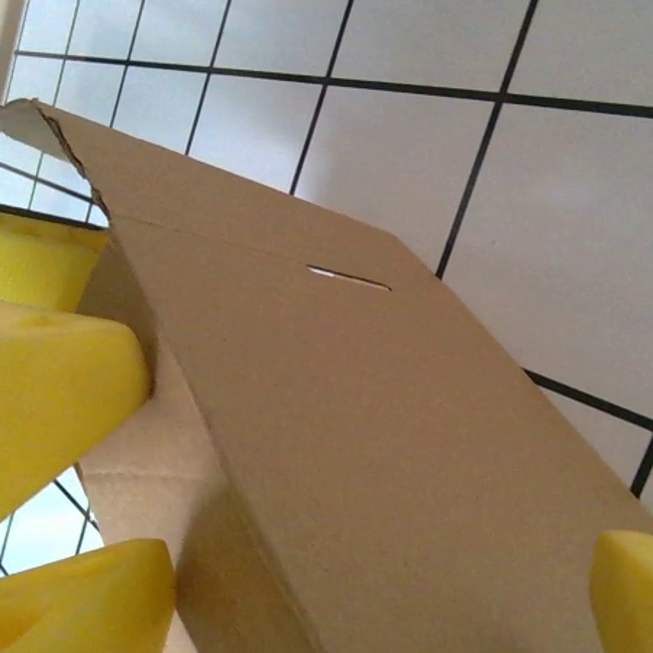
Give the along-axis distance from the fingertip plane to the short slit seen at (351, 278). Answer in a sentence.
Ignoring sideways offset, the short slit seen at (351, 278) is ahead of the fingertips along the tool axis by 9.7 cm.
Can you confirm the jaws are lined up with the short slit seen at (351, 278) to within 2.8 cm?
Yes
